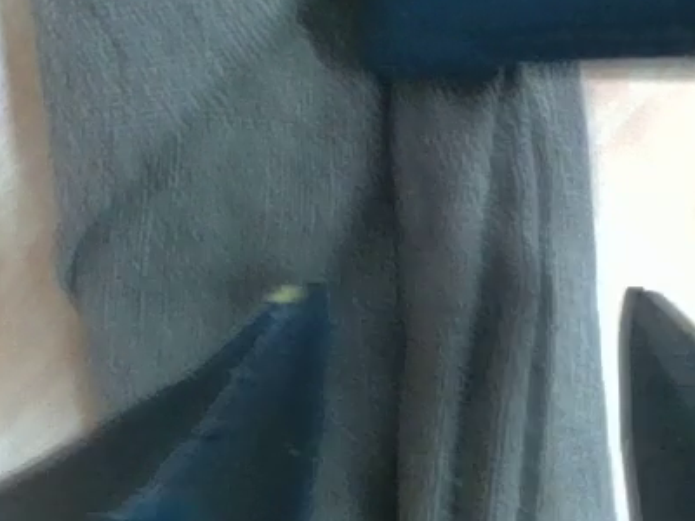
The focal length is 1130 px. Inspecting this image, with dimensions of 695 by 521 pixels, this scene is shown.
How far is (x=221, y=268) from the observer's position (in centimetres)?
18.0

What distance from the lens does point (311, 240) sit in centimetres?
18.6

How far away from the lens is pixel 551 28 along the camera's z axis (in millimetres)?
141

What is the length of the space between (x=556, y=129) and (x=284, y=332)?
8.6 centimetres

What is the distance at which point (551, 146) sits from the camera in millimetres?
193

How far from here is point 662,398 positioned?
0.12 metres

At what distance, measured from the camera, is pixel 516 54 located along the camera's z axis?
0.477 feet

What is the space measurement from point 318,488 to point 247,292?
37 millimetres

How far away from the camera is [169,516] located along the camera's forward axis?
0.262 feet

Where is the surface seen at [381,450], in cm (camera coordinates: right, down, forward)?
(0.7, 3.2, 19.8)

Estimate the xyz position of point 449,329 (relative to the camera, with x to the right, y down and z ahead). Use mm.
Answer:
(17, 11, 188)

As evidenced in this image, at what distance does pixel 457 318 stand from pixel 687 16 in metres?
0.08

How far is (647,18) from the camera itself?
13.0 cm

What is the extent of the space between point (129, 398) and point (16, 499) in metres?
0.09

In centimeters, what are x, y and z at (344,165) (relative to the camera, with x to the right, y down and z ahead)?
(0.0, -1.6, 18.6)

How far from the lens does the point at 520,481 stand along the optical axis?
197mm
